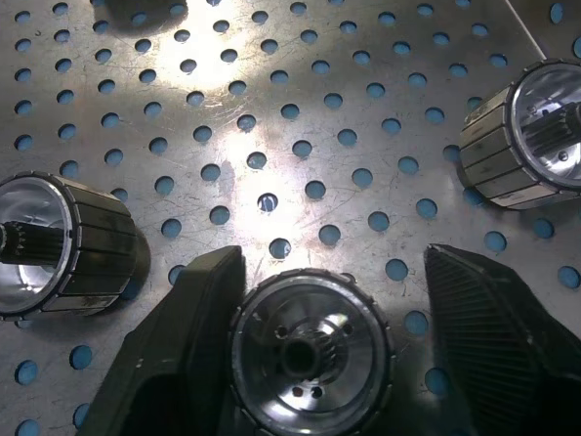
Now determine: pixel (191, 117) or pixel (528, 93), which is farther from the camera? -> Pixel (191, 117)
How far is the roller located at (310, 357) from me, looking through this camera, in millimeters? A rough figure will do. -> 85 mm
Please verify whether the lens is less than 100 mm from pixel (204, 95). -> No
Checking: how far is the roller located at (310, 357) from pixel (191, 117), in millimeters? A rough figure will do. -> 91 mm
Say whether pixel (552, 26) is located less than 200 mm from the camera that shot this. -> Yes
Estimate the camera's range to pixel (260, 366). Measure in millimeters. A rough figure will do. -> 87 mm
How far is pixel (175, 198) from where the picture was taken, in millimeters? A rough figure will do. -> 123 mm
